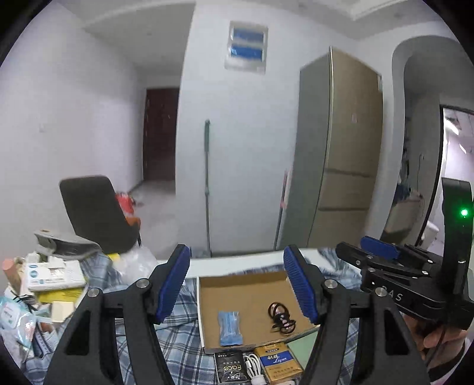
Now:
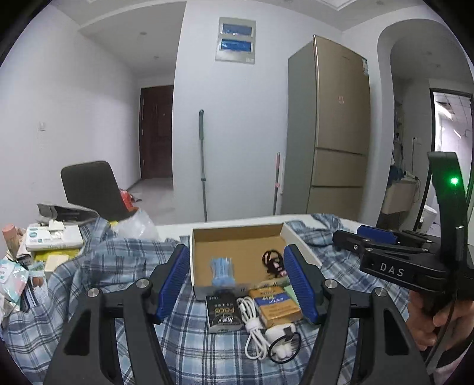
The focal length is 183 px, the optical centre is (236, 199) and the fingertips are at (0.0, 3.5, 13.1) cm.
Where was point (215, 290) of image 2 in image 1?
[224, 349]
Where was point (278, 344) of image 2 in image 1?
out of view
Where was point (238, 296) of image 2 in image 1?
[244, 351]
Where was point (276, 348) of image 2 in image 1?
out of view
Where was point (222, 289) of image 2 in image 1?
[230, 348]
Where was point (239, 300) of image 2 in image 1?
[245, 356]
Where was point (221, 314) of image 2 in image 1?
[229, 371]
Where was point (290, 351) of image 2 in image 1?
out of view
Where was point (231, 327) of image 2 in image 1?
[238, 381]
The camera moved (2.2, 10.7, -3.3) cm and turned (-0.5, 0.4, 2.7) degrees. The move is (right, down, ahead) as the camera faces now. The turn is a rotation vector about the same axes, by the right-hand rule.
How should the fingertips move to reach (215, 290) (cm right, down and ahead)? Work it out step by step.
In image 1: (224, 349)
Lens distortion: too large to triangulate
Estimated depth ~ 26.4 cm
Right of the camera ~ -3.3 cm
Down from the camera ~ 14.4 cm
From the fingertips = (right, down, depth) - fingertips = (-3.3, 14.4, 26.4) - (0.0, 3.5, 13.1) = (-3.3, 10.9, 13.3) cm
Is that point where the fingertips would close? no
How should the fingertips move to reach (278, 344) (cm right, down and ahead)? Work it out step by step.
In image 1: out of view, so can't triangulate
Estimated depth ~ 17.6 cm
Right of the camera ~ 5.4 cm
Down from the camera ~ 18.6 cm
From the fingertips = (right, down, depth) - fingertips = (5.4, 18.6, 17.6) - (0.0, 3.5, 13.1) = (5.4, 15.1, 4.5) cm
Is that point where the fingertips would close? no
